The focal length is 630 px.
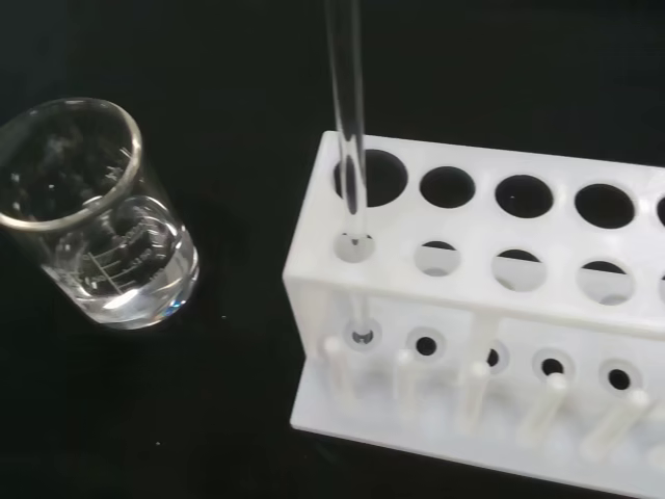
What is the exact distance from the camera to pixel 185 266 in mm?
314

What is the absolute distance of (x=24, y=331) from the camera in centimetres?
32.3

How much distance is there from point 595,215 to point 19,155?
261 millimetres

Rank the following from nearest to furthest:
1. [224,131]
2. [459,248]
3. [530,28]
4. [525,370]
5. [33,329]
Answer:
[459,248]
[525,370]
[33,329]
[224,131]
[530,28]

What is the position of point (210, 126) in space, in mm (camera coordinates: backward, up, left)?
(-387, 76, 76)

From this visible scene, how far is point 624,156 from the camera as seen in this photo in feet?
1.165

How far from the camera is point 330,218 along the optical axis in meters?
0.239

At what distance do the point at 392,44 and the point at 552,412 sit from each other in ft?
0.864

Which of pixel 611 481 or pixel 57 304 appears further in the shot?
pixel 57 304

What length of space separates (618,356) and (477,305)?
11.4 cm

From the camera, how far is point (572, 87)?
0.384 meters

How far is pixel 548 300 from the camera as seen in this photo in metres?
0.214

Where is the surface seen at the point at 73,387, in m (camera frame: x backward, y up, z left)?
(-0.306, -0.065, 0.125)

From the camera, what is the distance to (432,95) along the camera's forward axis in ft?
1.275

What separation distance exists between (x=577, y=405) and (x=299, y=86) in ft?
0.805

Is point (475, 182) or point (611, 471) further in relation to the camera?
point (611, 471)

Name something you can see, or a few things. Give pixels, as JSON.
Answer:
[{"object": "thin clear glass rod", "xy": [347, 125]}]

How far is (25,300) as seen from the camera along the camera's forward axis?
0.332 meters
